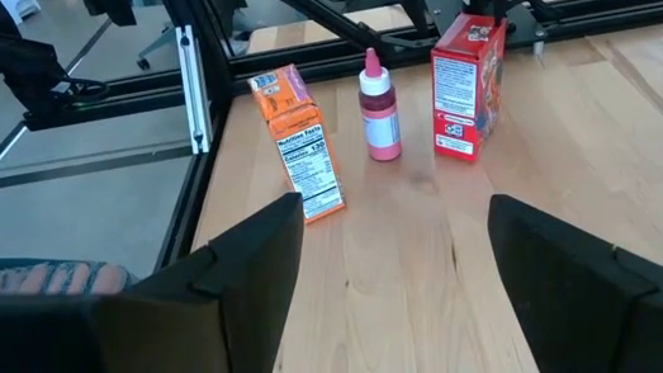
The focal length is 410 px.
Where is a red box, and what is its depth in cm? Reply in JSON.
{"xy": [469, 50], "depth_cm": 32.8}
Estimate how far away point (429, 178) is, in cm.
39.9
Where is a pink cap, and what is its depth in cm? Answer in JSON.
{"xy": [373, 64], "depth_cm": 36.2}
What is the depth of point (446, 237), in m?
0.346
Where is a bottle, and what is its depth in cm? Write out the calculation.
Position in the image: (377, 95)
Endpoints: (361, 107), (395, 101)
Apparent span = √((395 − 361)² + (107 − 101)²) = 35 px
Physical span ≈ 3.2 cm
Distance from the camera = focal length × physical span ÷ apparent span = 410 × 3.2 ÷ 35 = 37.5 cm
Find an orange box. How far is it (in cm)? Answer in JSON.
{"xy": [292, 114], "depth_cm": 30.4}
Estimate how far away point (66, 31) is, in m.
3.083
